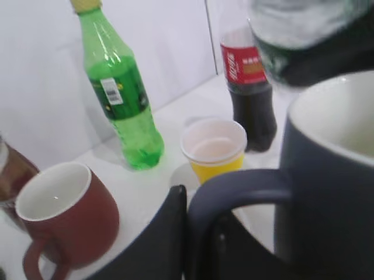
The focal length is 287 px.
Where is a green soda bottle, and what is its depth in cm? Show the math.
Position in the image: (122, 99)
Edge pixels: (93, 89), (140, 74)
Span in the image = √((140 - 93)² + (89 - 74)²) = 49 px
Actual span ≈ 5.8 cm
Depth = focal length · actual span / span in the image = 287 · 5.8 / 49 = 34.0 cm
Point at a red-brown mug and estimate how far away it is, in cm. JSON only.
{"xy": [64, 215], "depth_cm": 27.2}
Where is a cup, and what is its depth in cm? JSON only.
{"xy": [333, 175], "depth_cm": 7.1}
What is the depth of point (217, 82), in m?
0.585
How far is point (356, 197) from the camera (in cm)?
6.6
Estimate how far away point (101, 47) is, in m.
0.322
